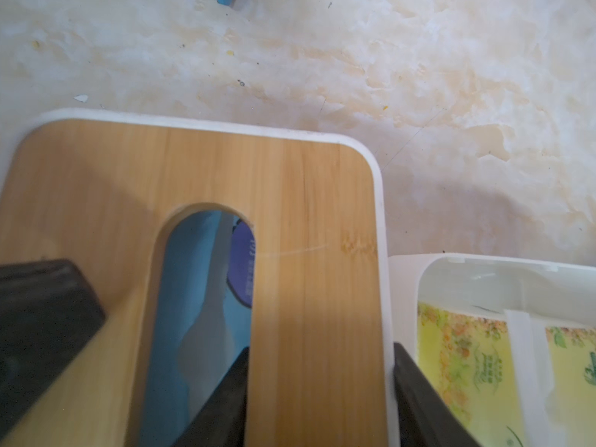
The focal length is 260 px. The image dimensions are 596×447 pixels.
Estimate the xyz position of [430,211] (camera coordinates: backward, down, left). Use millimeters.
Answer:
(-186, -9, -102)

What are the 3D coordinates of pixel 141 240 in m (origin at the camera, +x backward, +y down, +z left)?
(-0.084, 0.005, 0.048)

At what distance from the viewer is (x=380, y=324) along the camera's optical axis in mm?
80

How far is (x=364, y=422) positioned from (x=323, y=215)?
0.195 feet

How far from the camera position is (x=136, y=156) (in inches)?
3.60

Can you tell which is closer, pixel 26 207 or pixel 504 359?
pixel 26 207

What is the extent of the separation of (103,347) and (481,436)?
163 mm

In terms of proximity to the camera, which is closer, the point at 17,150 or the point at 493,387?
the point at 17,150

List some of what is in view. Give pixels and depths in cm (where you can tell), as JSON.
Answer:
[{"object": "wooden slotted lid", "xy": [308, 216], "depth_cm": 8.8}, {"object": "blue tissue paper pack", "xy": [205, 296]}, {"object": "yellow tissue paper pack", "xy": [473, 362], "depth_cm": 12.3}, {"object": "lidless white tissue box", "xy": [520, 280]}]

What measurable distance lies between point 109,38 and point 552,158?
35.3cm

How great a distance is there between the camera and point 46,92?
6.90 inches

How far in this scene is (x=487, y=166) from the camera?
19.5 cm

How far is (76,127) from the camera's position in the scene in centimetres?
9.2

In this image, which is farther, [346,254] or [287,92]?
[287,92]

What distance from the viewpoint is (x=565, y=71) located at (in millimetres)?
213

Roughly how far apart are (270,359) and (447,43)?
26.1 cm

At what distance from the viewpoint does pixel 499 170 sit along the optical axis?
7.68 inches

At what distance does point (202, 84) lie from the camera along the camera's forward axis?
184mm
